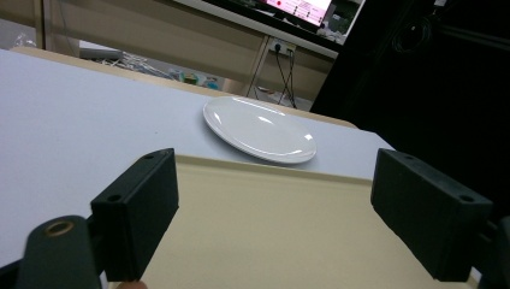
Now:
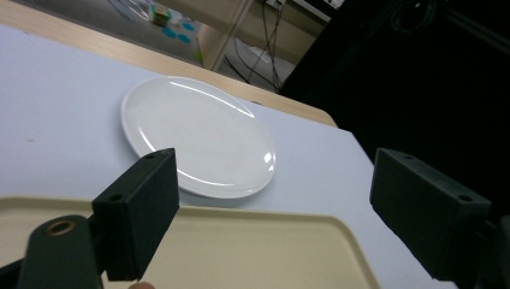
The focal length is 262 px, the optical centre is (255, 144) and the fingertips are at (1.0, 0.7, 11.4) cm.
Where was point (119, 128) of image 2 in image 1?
[205, 125]
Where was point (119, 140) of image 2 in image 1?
[206, 132]
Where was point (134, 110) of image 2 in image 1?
[210, 115]
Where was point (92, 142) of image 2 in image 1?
[190, 133]
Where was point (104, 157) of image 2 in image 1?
[199, 140]
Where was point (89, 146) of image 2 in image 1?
[189, 135]
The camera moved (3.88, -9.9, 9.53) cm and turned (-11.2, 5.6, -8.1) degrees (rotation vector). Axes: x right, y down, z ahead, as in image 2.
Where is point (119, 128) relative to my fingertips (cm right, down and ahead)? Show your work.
In image 1: (205, 125)
Lens distortion: small
With the camera's turn undone = (205, 125) rotated by (11.2, -5.6, 8.1) degrees = (183, 62)
Shift in y = 62 - 128 = -66 px
Pixels from centre = 62 - 144 = -82 px
Depth = (focal length * move down - pixels from centre * move ahead) / shift = (262 * (-9.9) - (-82) * 9.53) / (-66) = (-2593.8 - (-781.46)) / (-66) = -1812.34 / (-66) = 27.5 cm
Right of the camera = (x - centre x) * depth / focal length = (119 - 255) * 27.5 / 262 = -14.3 cm
Down from the camera = (y - centre y) * depth / focal length = (128 - 144) * 27.5 / 262 = -1.7 cm
From the fingertips = (right, down, depth) - fingertips = (-14.3, -1.7, 27.5) - (1.0, 0.7, 11.4) = (-15.3, -2.4, 16.1) cm
Between the fingers? no
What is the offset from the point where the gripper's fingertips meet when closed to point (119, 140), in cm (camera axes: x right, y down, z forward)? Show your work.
In image 1: (206, 132)
Lens distortion: small
With the camera's turn undone = (206, 132) rotated by (11.2, -5.6, 8.1) degrees = (183, 70)
Shift in y = 70 - 140 = -70 px
Pixels from centre = 70 - 144 = -74 px
Depth = (focal length * move down - pixels from centre * move ahead) / shift = (262 * (-9.9) - (-74) * 9.53) / (-70) = (-2593.8 - (-705.22)) / (-70) = -1888.58 / (-70) = 27.0 cm
Right of the camera = (x - centre x) * depth / focal length = (119 - 255) * 27.0 / 262 = -14.0 cm
Down from the camera = (y - centre y) * depth / focal length = (140 - 144) * 27.0 / 262 = -0.4 cm
From the fingertips = (right, down, depth) - fingertips = (-14.0, -0.4, 27.0) - (1.0, 0.7, 11.4) = (-15.0, -1.1, 15.6) cm
Between the fingers? no
